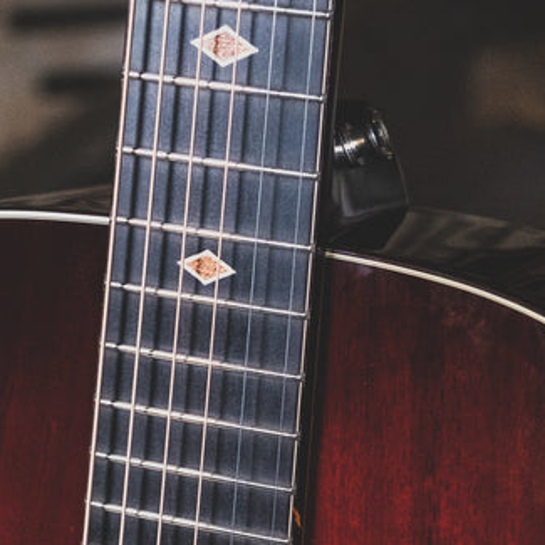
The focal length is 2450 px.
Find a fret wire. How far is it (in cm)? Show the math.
Pixel: (193, 418)
Opposite edges: (98, 399), (295, 436)
Size in pixels = √((295 - 98)² + (436 - 399)²) = 200 px
Real size ≈ 5.5 cm
Distance = focal length · real size / size in pixels = 2450 · 5.5 / 200 = 67.4 cm
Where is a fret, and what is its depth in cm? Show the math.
Pixel: (195, 498)
Opposite edges: (94, 480), (290, 513)
Size in pixels = √((290 - 94)² + (513 - 480)²) = 199 px
Real size ≈ 5.5 cm
Distance = focal length · real size / size in pixels = 2450 · 5.5 / 199 = 67.7 cm
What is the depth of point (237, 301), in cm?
65.4
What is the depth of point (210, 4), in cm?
64.4
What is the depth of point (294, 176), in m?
0.642
